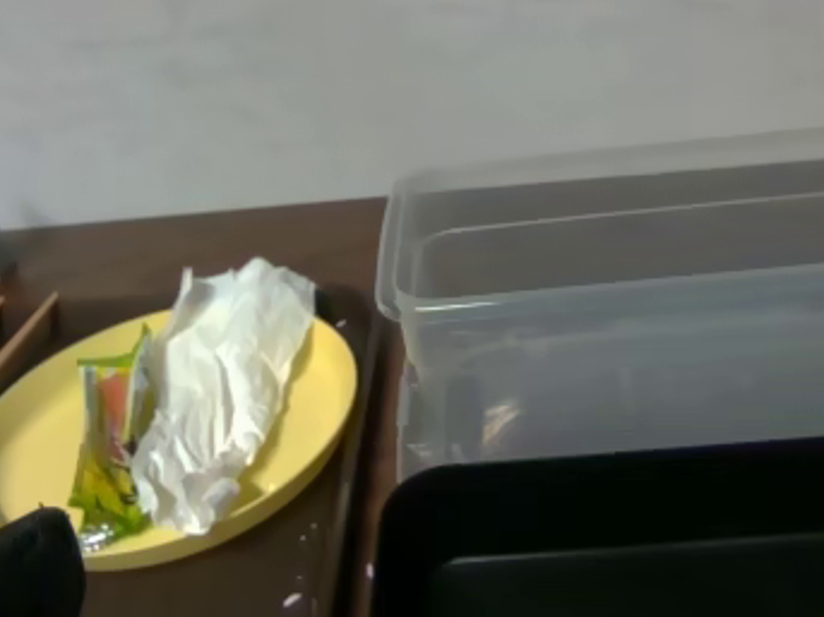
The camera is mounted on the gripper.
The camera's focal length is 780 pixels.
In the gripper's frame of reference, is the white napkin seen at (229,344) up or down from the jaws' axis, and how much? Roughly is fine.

down: 11 centimeters

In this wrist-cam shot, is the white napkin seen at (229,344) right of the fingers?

no

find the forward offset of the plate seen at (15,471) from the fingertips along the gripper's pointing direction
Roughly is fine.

roughly 22 centimeters

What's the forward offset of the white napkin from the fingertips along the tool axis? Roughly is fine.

roughly 28 centimeters

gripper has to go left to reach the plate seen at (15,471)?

yes

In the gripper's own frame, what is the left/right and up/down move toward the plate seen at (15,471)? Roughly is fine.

left: 21 centimeters, then down: 16 centimeters

